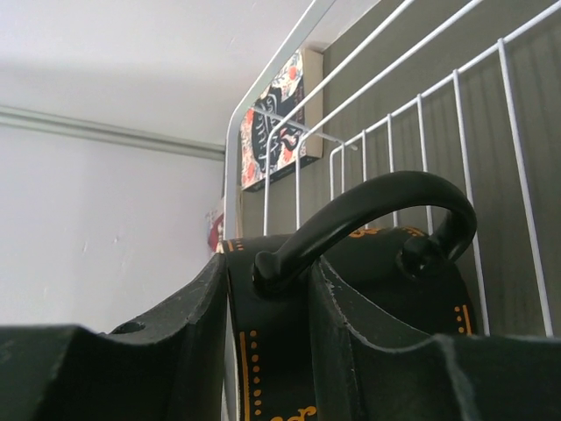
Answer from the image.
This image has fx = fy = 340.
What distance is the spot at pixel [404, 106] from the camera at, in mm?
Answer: 263 millimeters
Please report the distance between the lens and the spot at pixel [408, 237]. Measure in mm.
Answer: 158 millimeters
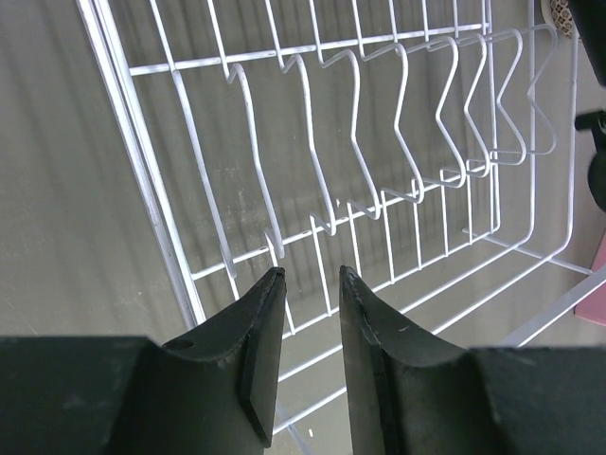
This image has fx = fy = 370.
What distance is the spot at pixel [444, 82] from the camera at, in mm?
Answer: 305 millimeters
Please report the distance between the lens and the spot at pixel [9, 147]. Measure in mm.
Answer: 173 millimeters
